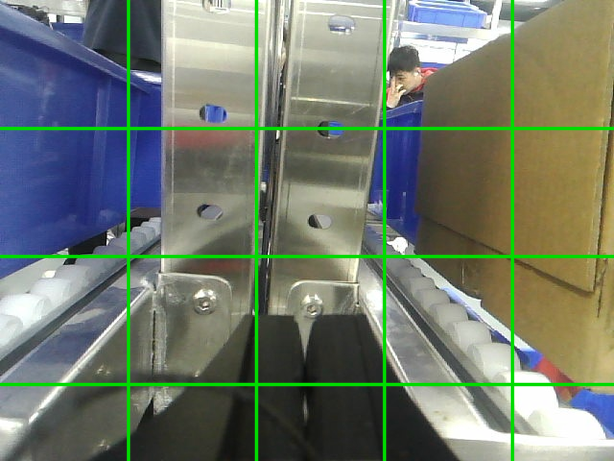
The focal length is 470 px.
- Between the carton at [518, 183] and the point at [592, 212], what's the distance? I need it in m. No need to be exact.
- 0.08 m
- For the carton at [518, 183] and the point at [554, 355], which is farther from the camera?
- The carton at [518, 183]
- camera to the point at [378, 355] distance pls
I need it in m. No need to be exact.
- 0.09 m
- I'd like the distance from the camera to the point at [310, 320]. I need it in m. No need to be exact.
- 0.26 m
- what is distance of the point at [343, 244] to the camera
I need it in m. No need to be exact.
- 0.25 m
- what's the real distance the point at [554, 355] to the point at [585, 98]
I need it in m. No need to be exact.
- 0.14 m
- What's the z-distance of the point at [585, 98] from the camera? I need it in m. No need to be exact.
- 0.24 m
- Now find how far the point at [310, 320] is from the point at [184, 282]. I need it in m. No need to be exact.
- 0.07 m
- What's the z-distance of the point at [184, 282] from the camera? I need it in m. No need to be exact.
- 0.24 m
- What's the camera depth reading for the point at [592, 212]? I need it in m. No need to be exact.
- 0.23 m
